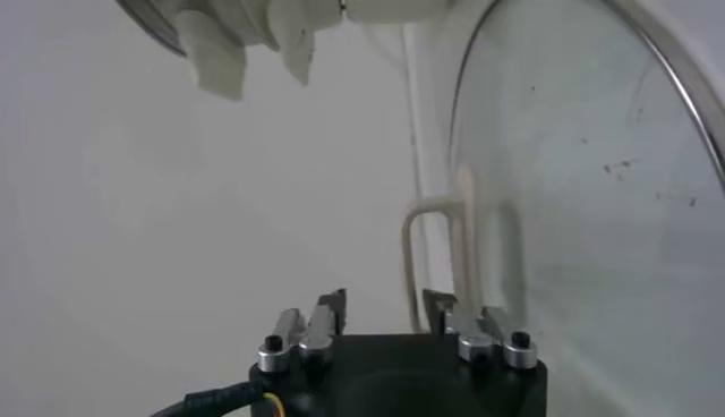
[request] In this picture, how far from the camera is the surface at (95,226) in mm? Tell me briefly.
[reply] I'd estimate 600 millimetres.
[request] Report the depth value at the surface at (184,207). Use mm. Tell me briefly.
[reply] The camera is 597 millimetres from the surface at (184,207).
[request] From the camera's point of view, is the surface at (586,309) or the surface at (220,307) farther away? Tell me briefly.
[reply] The surface at (220,307) is deeper.
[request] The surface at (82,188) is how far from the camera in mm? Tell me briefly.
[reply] 592 millimetres, roughly.
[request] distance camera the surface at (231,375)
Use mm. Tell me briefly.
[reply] The surface at (231,375) sits about 629 millimetres away.
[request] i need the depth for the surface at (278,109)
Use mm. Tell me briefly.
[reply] Estimated at 580 millimetres.
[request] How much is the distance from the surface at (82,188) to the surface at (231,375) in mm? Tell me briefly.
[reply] About 391 millimetres.
